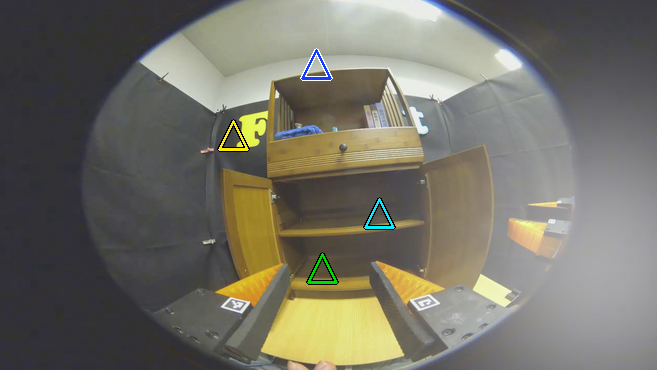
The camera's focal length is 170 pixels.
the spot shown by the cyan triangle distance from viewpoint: 31.7 inches
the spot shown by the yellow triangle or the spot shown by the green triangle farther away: the spot shown by the yellow triangle
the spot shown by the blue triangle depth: 45.1 inches
